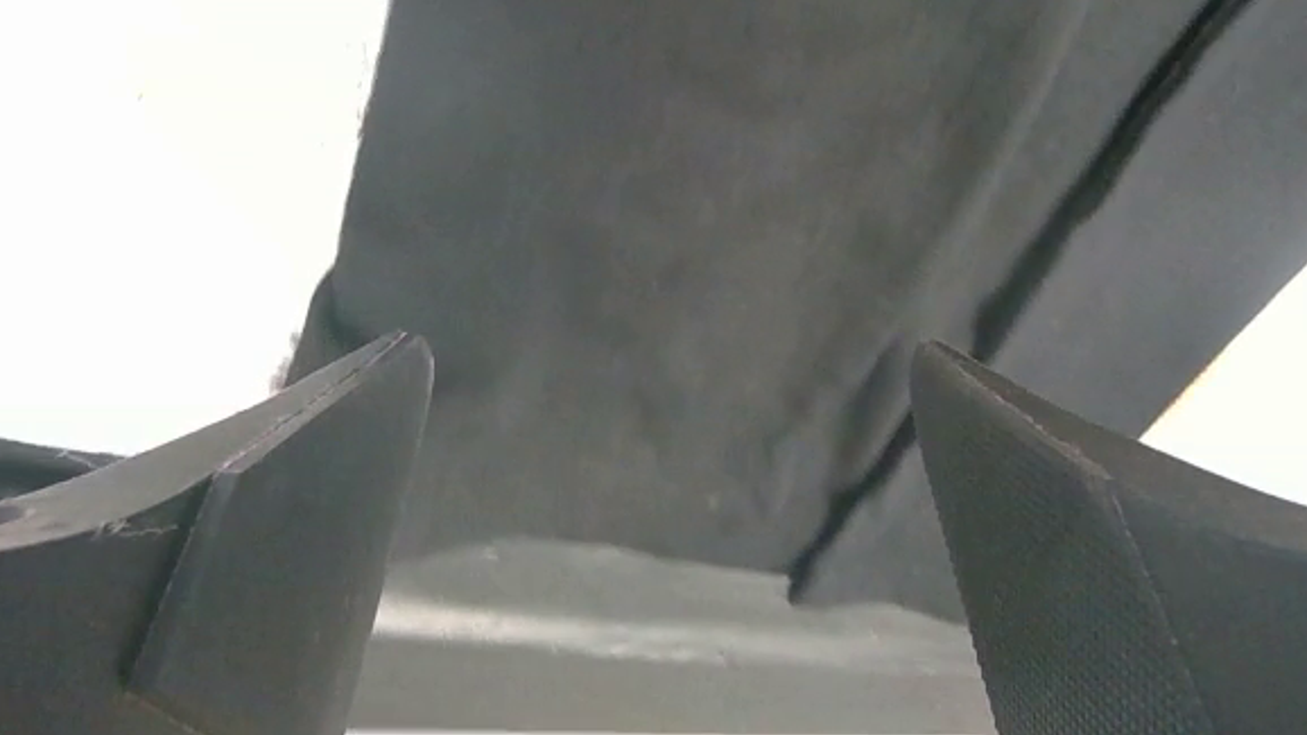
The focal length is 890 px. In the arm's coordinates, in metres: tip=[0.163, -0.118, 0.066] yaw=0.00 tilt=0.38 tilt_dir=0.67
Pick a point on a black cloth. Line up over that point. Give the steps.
Black cloth: pixel (781, 10)
Going straight down, the gripper lands at: (591, 194)
Offset right in the image: about 0.038 m
Offset up in the image: about 0.038 m
Image right, in the arm's axes = (cos(yaw), sin(yaw)) = (cos(0.00), sin(0.00)) = (1.000, 0.000)
Image up, in the arm's axes = (-sin(yaw), cos(yaw)) = (0.000, 1.000)
Move = offset right * image right + offset up * image up = 0.038 * (1.000, 0.000) + 0.038 * (0.000, 1.000) = (0.038, 0.038) m
New position = tip + move = (0.163, -0.118) + (0.038, 0.038) = (0.201, -0.080) m
Length of the move = sqrt(0.038^2 + 0.038^2) = 0.054 m
Lined up before the move (within 0.02 m)? 0.054 >= 0.02, so no
